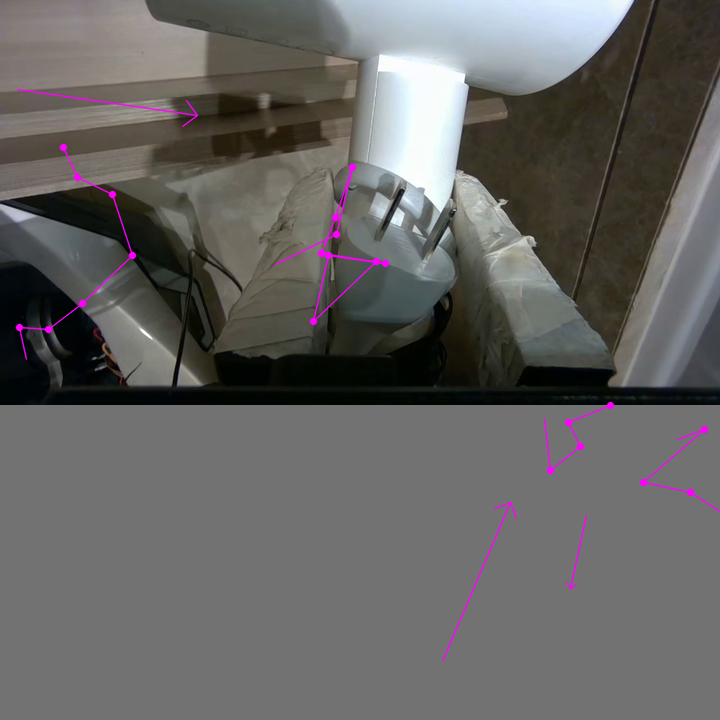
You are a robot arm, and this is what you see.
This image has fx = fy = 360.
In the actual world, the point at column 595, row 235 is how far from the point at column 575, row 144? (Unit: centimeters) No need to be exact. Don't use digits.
Ten centimetres
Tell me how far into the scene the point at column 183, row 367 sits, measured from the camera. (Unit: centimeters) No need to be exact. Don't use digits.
Fifty-three centimetres
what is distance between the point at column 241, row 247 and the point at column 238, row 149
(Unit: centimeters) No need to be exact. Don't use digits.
Fifty-two centimetres
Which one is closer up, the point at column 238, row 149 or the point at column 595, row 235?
The point at column 238, row 149
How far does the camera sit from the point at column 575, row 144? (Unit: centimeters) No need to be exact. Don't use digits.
Thirty-seven centimetres
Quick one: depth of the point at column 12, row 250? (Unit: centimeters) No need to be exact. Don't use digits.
Forty centimetres
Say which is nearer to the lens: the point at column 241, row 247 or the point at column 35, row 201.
The point at column 35, row 201
